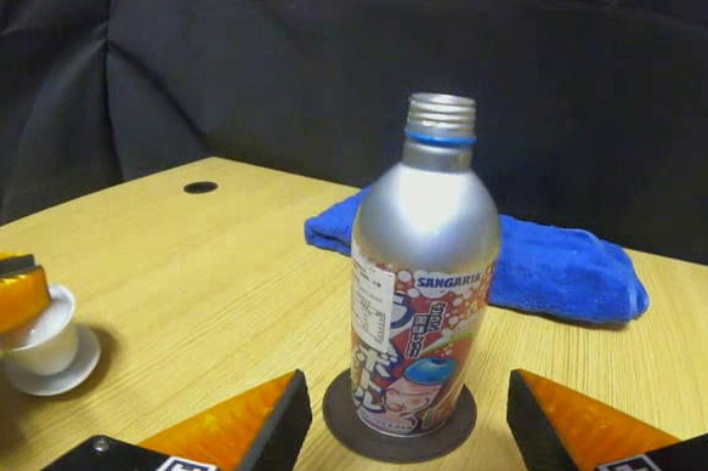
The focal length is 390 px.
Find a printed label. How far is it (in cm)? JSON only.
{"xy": [422, 267], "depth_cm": 10.9}
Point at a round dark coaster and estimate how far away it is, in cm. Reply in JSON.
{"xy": [402, 448], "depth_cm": 14.6}
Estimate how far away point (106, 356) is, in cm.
17.9
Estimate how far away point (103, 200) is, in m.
0.428
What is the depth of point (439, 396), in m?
0.140
